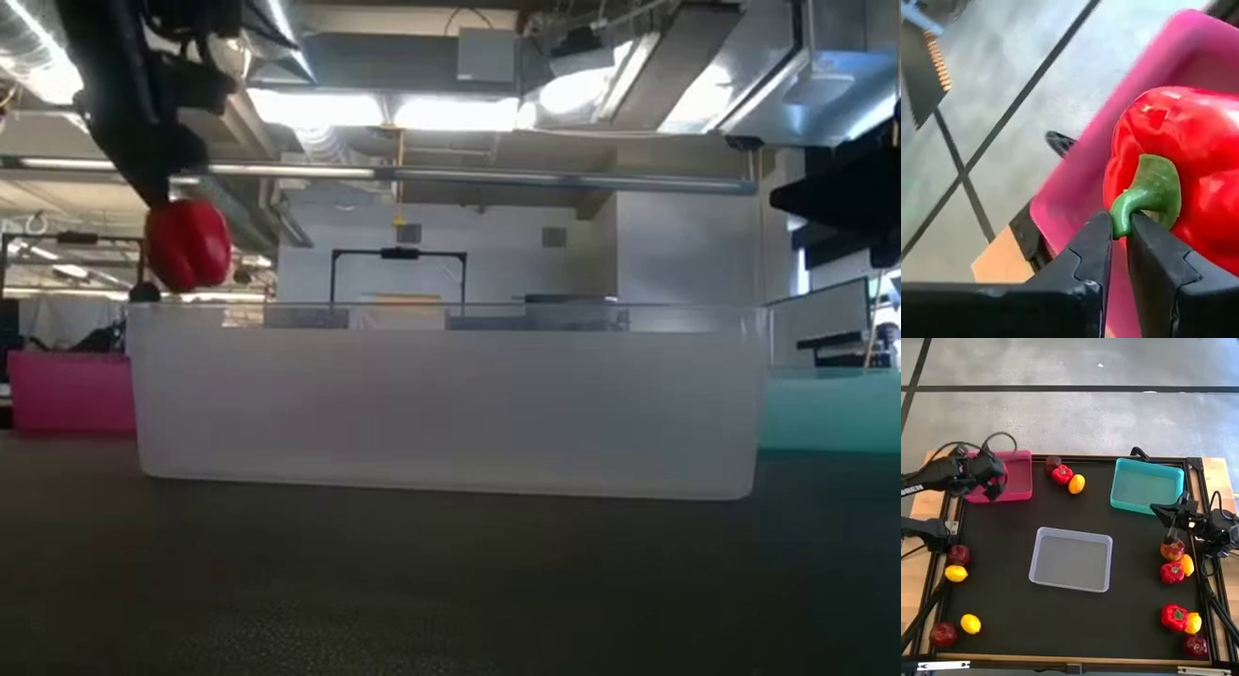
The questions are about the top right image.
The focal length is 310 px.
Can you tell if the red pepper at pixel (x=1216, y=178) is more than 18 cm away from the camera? no
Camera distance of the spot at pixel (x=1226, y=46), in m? 0.254 m
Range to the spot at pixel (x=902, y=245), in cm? 234.8 cm
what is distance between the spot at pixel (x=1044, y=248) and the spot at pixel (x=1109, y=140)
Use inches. 6.0 in
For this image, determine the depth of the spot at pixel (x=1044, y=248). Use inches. 14.5 in
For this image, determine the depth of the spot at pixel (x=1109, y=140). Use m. 0.319 m
